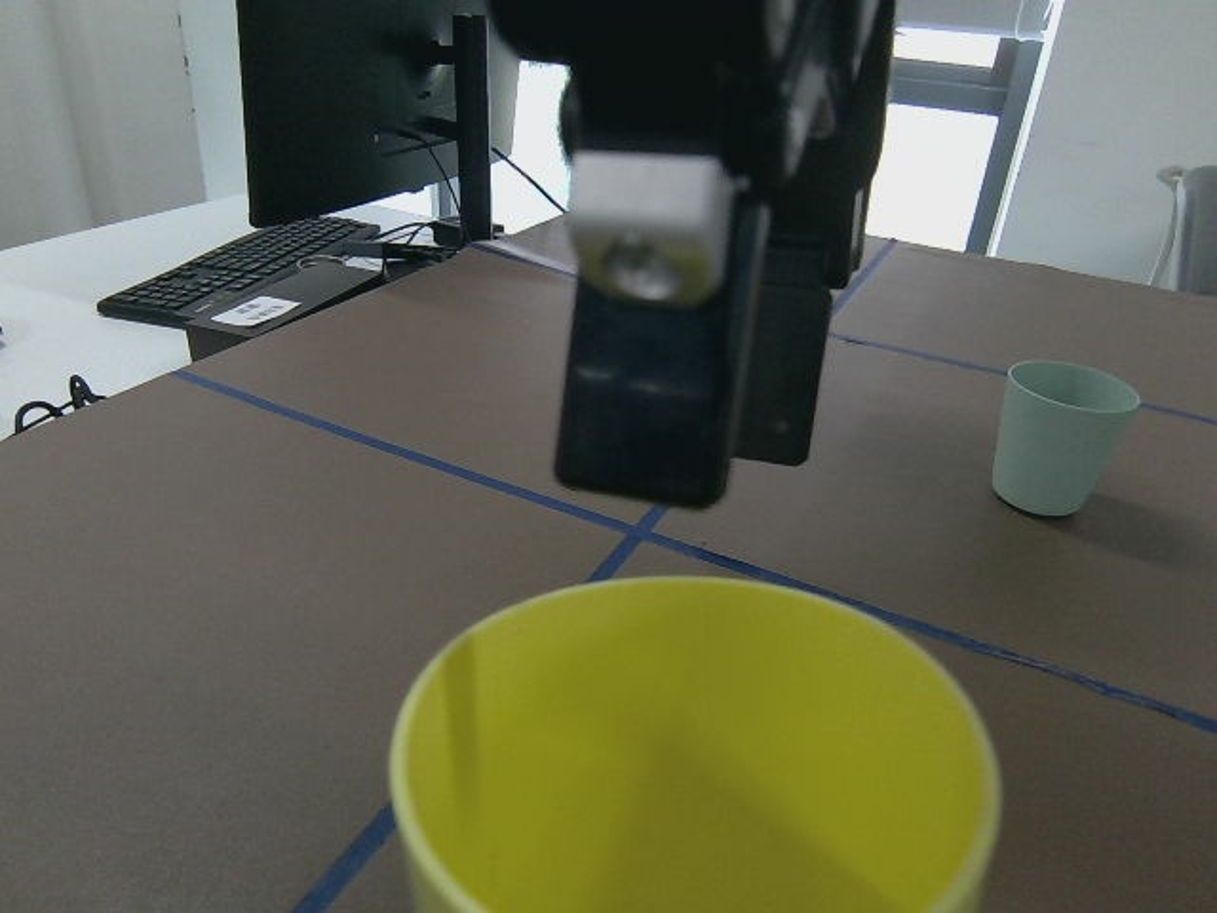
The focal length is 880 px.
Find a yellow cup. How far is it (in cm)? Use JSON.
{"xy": [653, 742], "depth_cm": 15.8}
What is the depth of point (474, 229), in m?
1.11
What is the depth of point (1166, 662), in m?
0.46
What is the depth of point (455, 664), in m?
0.14
